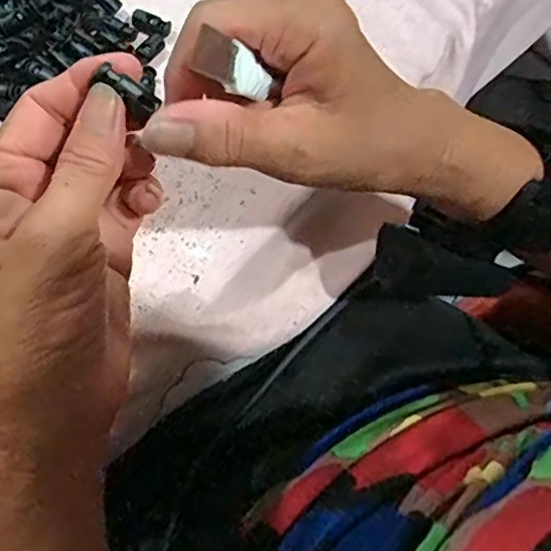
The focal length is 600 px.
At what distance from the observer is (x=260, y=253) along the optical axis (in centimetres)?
33.9

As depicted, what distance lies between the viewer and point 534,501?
0.24 m

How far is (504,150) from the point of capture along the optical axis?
0.28 m

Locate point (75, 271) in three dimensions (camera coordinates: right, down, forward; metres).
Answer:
(-0.063, -0.001, 0.184)

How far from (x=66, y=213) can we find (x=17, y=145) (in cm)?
4.5

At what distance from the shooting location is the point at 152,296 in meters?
0.31

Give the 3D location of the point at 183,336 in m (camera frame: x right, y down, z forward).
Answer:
(-0.048, 0.029, 0.308)

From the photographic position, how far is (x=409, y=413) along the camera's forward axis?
12.13 inches

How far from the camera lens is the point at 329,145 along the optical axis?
8.72 inches

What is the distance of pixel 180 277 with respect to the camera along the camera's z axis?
320 millimetres

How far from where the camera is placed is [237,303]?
0.33 m

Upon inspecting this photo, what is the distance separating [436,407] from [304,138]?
15.2 cm

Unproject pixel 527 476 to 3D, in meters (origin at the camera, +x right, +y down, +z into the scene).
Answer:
(0.084, 0.066, 0.249)

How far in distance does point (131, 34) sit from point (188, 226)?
14.3 centimetres

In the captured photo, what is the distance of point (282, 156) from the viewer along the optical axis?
21.8cm
